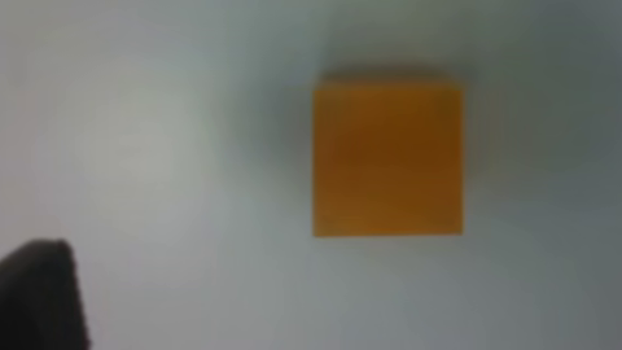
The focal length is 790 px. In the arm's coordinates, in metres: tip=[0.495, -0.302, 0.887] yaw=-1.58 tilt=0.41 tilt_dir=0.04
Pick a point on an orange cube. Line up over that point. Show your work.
Orange cube: at (388, 135)
Spot straight below the gripper: (375, 194)
Error right in the image ≈ 0.004 m
Error up in the image ≈ 0.015 m
Image right, in the arm's axes = (cos(yaw), sin(yaw)) = (cos(-1.58), sin(-1.58)) = (-0.009, -1.000)
Image up, in the arm's axes = (-sin(yaw), cos(yaw)) = (1.000, -0.009)
Move = error right · image right + error up · image up = 0.004 · (-0.009, -1.000) + 0.015 · (1.000, -0.009) = (0.015, -0.004) m
New position = tip + move = (0.495, -0.302) + (0.015, -0.004) = (0.510, -0.306) m
Distance to move = √(0.015² + (-0.004)²) = 0.016 m
Lined up before moving (within 0.02 m)? 0.016 < 0.02, so yes
